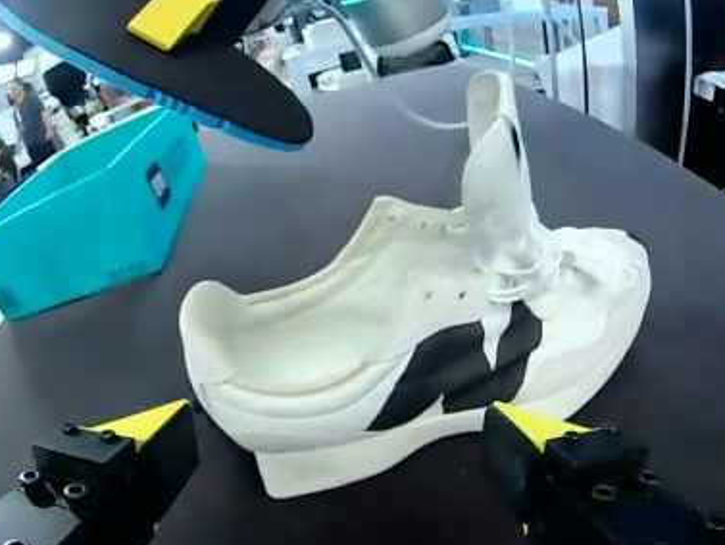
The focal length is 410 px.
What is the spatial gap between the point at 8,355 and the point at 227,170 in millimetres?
461

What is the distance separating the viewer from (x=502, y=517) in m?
0.174

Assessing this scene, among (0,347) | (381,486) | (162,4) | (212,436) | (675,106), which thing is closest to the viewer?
(162,4)

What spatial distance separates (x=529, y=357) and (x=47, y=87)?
687.3 cm

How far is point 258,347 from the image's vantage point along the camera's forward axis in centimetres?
19.6

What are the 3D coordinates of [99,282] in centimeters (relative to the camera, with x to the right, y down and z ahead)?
(-32.1, 1.5, 42.3)

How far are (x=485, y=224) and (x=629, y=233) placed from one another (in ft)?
0.847

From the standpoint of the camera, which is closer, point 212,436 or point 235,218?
point 212,436

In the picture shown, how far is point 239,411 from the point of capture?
6.76 inches

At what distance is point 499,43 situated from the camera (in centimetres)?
391.5

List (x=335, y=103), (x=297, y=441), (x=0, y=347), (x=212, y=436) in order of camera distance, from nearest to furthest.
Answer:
(x=297, y=441) → (x=212, y=436) → (x=0, y=347) → (x=335, y=103)

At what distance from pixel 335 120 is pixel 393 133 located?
180 millimetres

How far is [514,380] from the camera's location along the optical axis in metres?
0.191

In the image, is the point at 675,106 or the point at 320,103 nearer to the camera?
the point at 320,103

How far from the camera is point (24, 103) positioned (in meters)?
4.059

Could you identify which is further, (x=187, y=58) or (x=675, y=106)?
(x=675, y=106)

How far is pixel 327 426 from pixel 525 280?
0.114 metres

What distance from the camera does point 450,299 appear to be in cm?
17.0

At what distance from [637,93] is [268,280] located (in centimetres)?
199.1

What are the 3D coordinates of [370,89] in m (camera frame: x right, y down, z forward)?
(0.021, -0.425, 0.883)

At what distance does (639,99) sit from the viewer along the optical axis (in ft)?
4.935

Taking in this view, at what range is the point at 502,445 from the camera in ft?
0.312

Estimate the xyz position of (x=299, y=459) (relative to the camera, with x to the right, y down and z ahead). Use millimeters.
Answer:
(-32, 98, 195)
